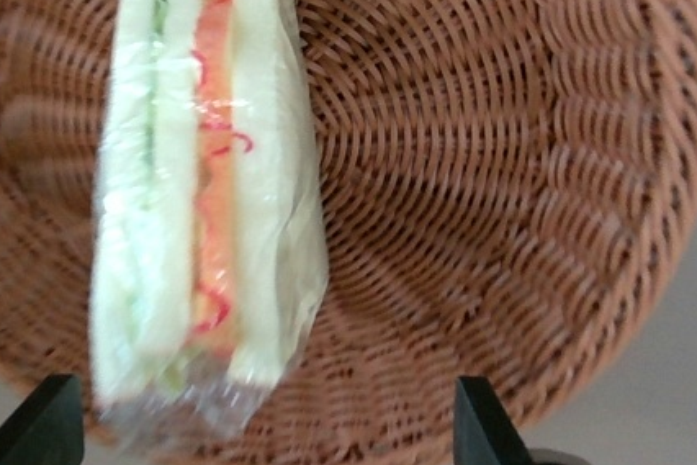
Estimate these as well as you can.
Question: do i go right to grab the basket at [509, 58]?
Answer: yes

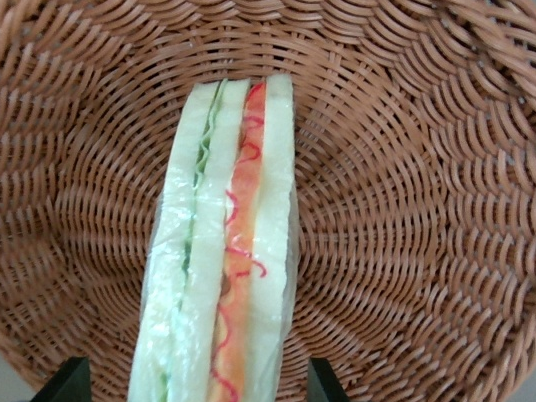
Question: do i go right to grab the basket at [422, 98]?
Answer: yes

